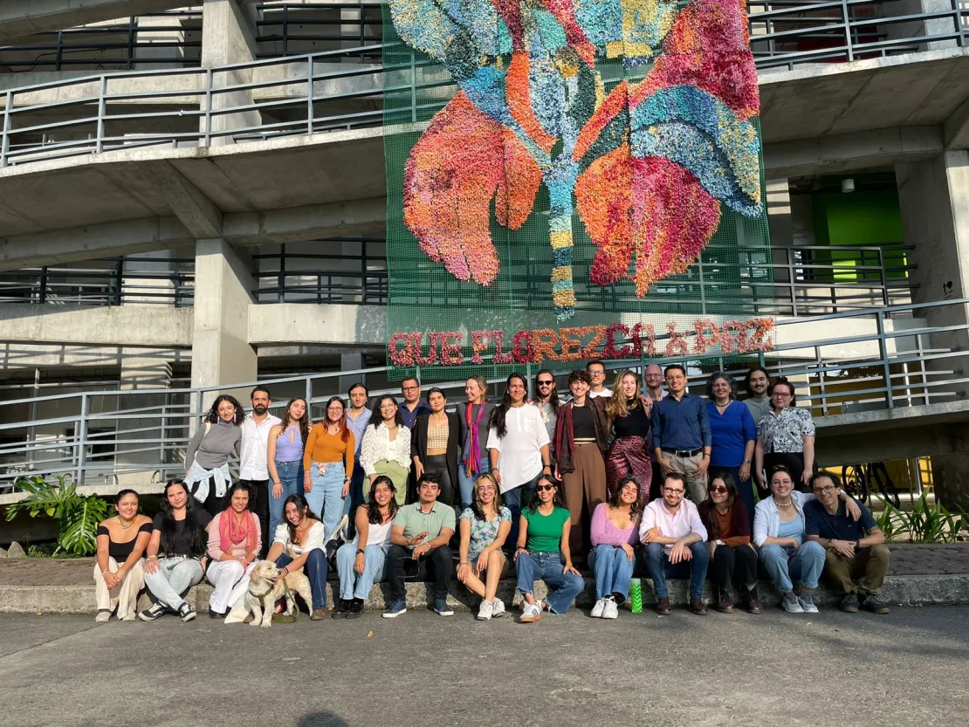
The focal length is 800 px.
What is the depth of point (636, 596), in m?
5.64
